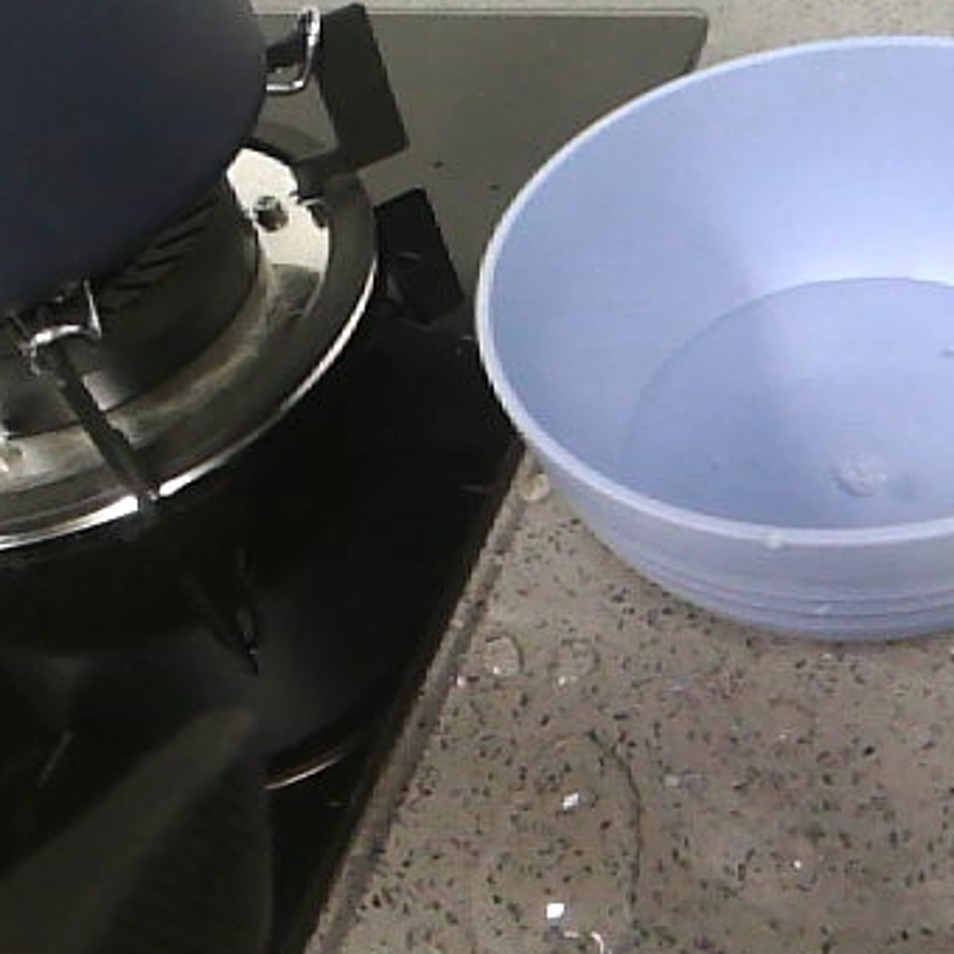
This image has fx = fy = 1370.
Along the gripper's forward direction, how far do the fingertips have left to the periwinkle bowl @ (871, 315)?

224 mm

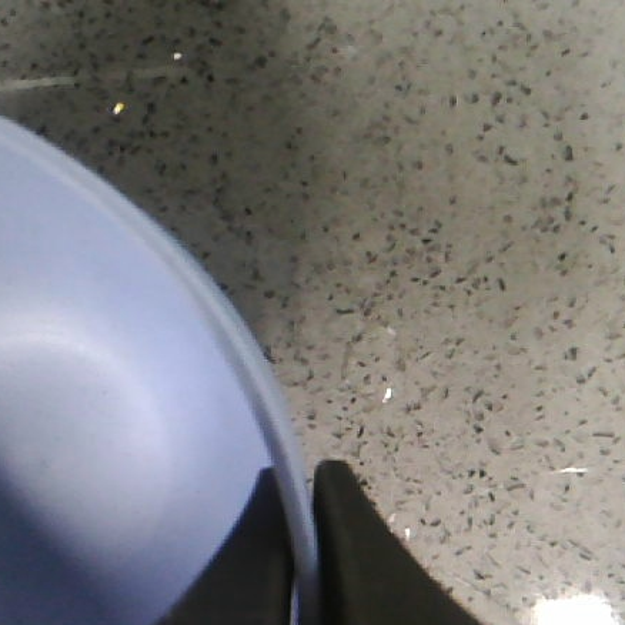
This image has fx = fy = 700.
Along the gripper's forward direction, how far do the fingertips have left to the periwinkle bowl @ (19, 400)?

33 mm

